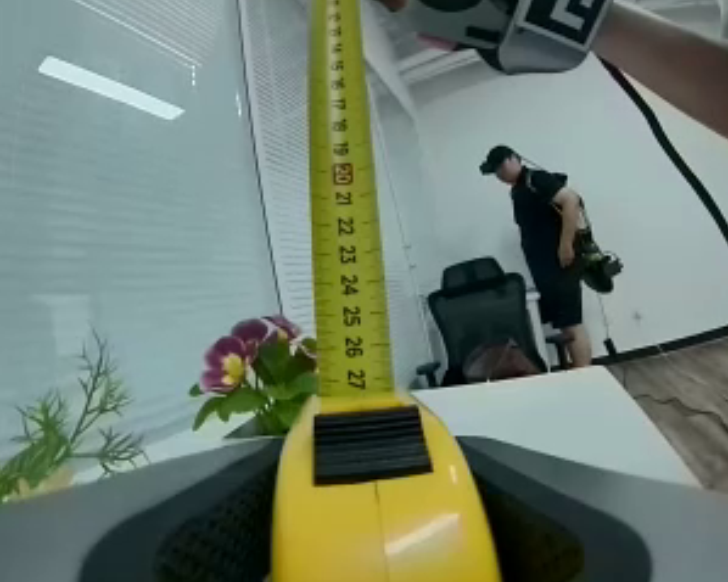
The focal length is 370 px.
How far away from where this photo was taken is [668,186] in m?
2.345

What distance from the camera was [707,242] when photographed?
88.26 inches

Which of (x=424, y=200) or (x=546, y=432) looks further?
(x=424, y=200)

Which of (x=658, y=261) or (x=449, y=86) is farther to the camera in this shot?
(x=449, y=86)

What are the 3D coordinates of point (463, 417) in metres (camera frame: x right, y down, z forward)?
(0.110, 0.141, 0.393)

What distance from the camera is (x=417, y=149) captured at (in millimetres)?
2744

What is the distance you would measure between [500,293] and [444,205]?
51.78 inches

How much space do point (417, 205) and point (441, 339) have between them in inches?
35.51

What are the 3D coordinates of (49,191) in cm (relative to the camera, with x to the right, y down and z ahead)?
(-44.1, -13.2, 41.4)

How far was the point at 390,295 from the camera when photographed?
1507 millimetres

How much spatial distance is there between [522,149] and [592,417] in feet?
9.612

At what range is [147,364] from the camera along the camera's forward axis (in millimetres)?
524

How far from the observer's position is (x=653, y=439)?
0.225 metres

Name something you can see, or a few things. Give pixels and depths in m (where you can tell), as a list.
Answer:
- tape [344,122]
- office chair [488,322]: 1.763 m
- person [549,232]: 1.997 m
- case [385,573]

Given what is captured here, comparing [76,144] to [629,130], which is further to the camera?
[629,130]

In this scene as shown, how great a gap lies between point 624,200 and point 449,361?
2.063 m

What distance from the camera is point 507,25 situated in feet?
0.553

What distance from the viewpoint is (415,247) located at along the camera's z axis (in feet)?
6.568
